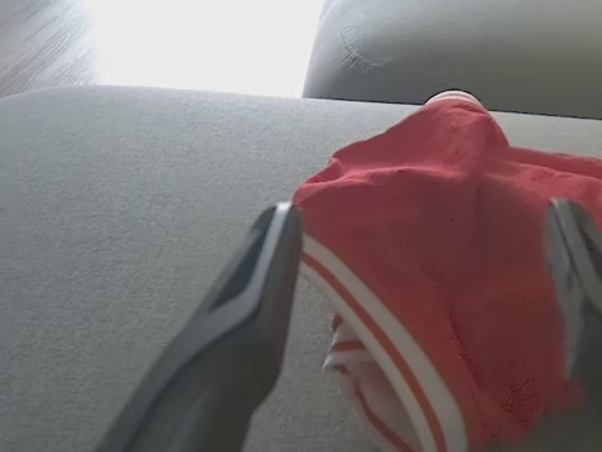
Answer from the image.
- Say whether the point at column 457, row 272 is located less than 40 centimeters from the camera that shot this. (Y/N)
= Y
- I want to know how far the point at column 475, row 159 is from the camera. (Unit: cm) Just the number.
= 21.7
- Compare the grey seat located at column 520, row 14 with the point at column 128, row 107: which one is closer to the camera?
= point at column 128, row 107
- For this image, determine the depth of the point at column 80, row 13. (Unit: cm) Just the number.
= 158.9
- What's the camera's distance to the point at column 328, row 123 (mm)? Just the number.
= 402
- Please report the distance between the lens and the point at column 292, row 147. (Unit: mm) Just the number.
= 373
